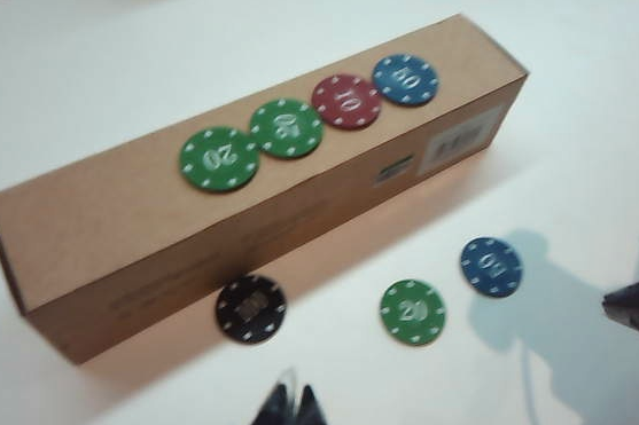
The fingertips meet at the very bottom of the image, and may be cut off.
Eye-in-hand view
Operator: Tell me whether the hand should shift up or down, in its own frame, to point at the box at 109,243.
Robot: Down.
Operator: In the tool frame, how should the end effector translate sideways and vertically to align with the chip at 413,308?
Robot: 48 mm right, 120 mm down.
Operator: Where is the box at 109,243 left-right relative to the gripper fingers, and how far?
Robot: 93 mm left.
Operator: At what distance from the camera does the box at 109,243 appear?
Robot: 227 mm.
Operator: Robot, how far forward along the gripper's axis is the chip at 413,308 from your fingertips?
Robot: 165 mm.
